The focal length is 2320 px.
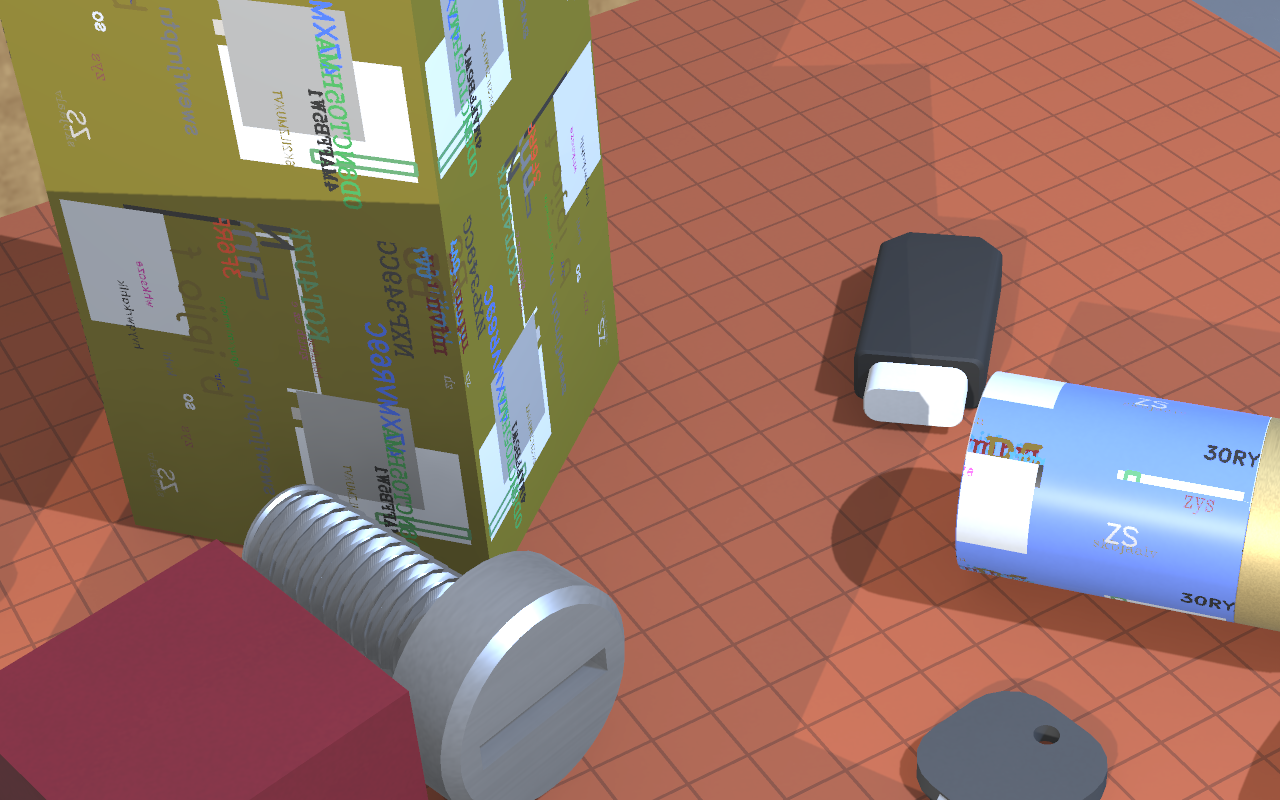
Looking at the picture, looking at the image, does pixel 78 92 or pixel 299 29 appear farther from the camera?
pixel 78 92

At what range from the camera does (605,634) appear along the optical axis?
344 millimetres

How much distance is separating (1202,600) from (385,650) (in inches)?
4.96

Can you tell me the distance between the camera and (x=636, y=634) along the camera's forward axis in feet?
1.241

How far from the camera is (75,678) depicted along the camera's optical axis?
31.5 cm

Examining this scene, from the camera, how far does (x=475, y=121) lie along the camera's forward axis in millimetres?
347

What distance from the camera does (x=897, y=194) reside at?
18.61 inches

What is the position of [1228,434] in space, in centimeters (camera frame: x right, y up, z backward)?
(9.1, -0.5, -35.7)

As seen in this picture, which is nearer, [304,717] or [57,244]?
[304,717]

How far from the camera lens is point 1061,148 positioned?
0.482 m

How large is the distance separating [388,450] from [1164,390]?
143 mm

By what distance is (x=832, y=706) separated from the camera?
0.363 metres

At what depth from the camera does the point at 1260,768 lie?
347 mm

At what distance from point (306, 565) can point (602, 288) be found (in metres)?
0.087

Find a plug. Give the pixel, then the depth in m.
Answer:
(928, 328), 0.418 m

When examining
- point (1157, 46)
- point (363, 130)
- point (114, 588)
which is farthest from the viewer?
point (1157, 46)

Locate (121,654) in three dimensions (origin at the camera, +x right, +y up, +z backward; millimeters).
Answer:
(-71, -35, -318)

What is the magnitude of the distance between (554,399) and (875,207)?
0.329 feet
